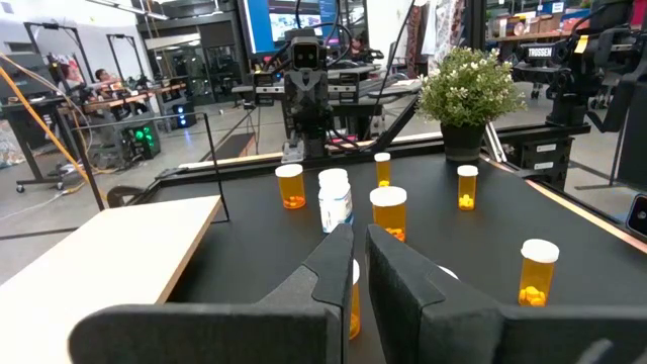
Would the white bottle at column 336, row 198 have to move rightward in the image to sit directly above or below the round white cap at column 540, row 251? Yes.
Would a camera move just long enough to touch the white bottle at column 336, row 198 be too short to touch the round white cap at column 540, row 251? No.
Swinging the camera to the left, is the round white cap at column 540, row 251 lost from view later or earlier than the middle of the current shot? Earlier.
